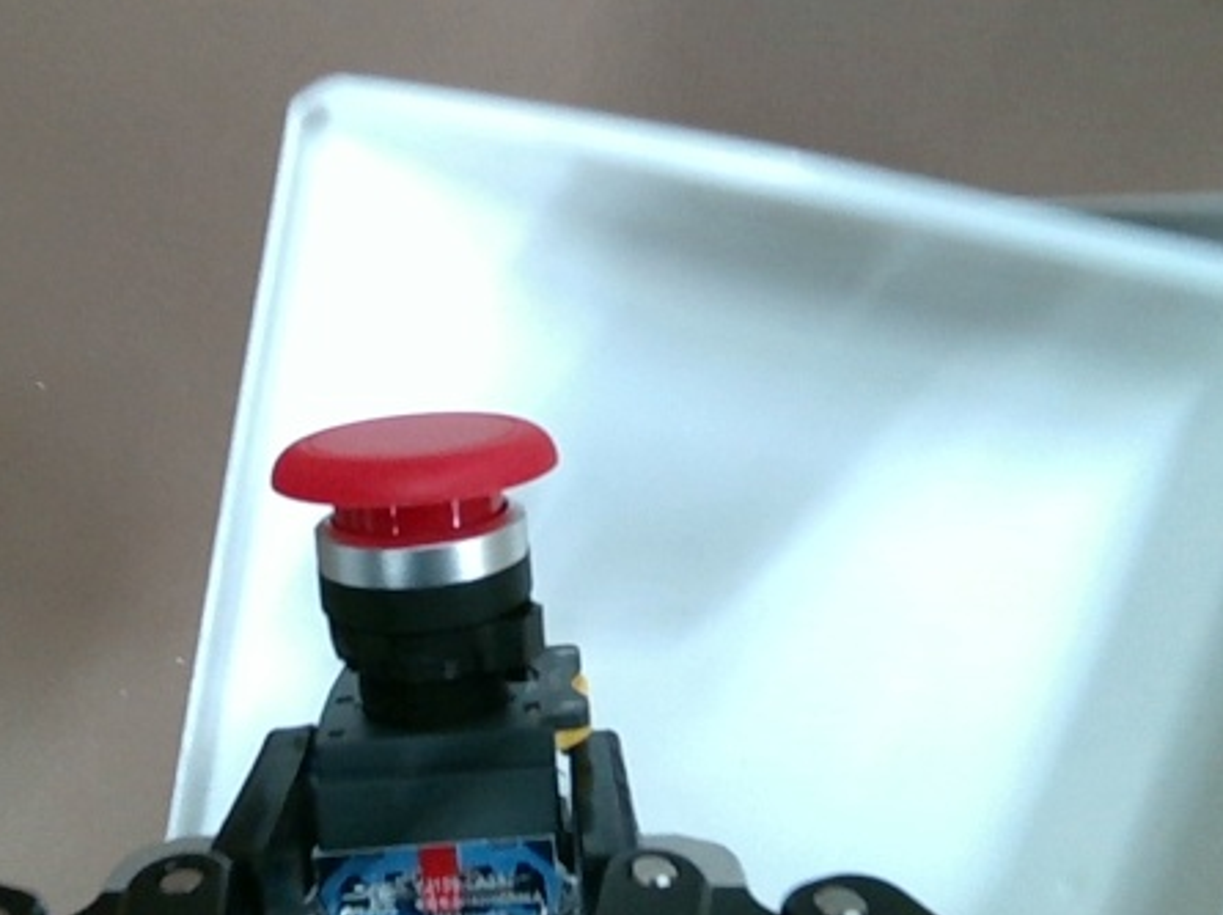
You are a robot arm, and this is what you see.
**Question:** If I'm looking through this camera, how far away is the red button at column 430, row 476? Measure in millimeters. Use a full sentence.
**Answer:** The estimated depth of the red button at column 430, row 476 from the camera is 140 mm.

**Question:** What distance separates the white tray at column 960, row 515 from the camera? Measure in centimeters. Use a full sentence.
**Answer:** Seen from the camera, the white tray at column 960, row 515 lies at a depth of 27.7 cm.

